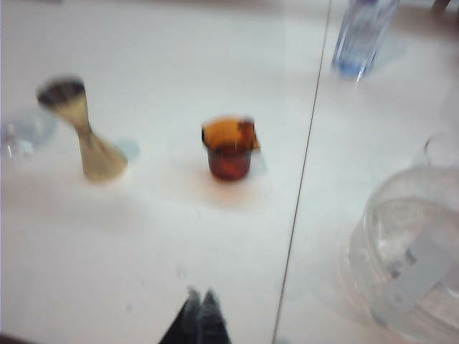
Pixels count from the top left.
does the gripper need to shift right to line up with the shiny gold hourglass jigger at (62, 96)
No.
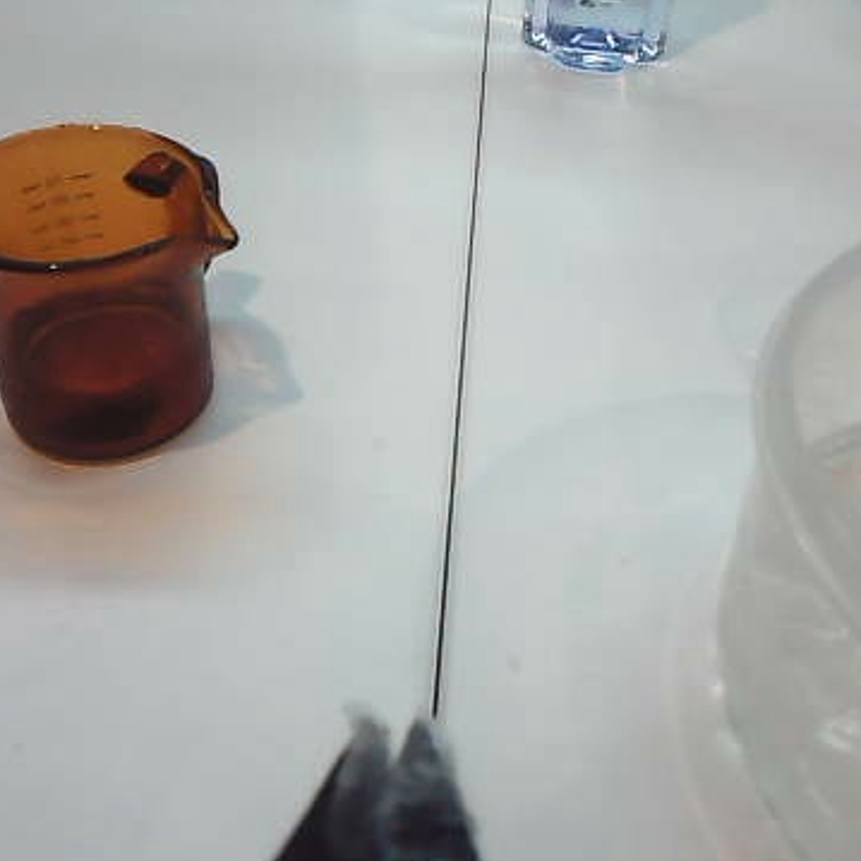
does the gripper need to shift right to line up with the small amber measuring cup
No.
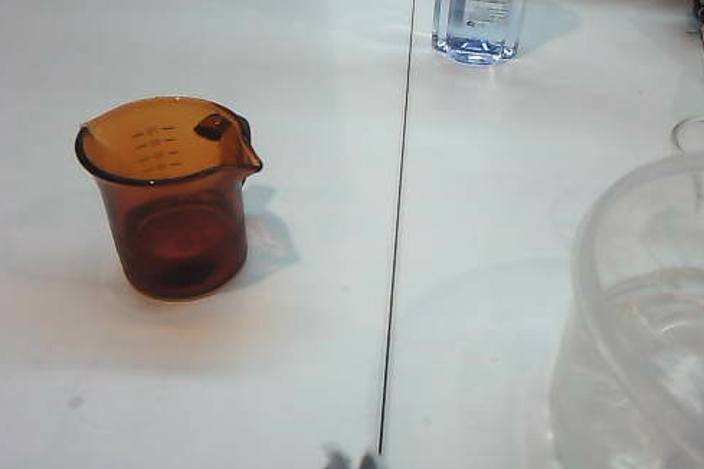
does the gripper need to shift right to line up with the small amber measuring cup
No.
